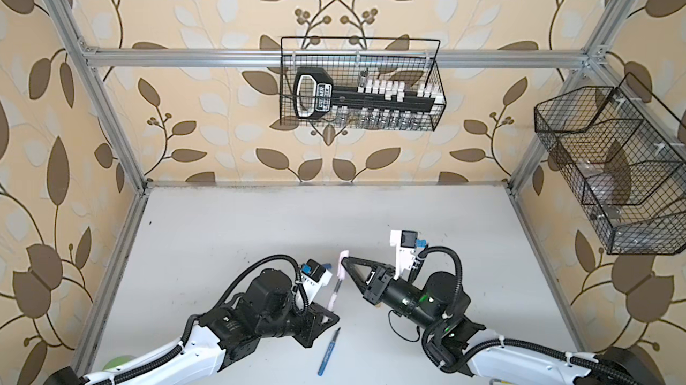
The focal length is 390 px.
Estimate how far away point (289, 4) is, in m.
0.85
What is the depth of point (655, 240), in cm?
65.7
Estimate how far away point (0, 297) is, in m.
0.71
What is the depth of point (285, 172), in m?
1.22
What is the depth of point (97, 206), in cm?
105.3
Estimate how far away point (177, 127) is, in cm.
110.2
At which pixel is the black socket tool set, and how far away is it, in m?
(315, 94), 0.848 m
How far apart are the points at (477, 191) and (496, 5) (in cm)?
52.4
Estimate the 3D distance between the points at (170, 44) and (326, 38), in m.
0.37
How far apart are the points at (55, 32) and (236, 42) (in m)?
0.40
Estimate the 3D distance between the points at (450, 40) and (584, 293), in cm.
69.5
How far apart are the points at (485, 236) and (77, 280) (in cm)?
107.2
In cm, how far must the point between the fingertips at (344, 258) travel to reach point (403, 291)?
12.9
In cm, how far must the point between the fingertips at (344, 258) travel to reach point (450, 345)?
24.1
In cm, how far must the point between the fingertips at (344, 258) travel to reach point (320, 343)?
25.5
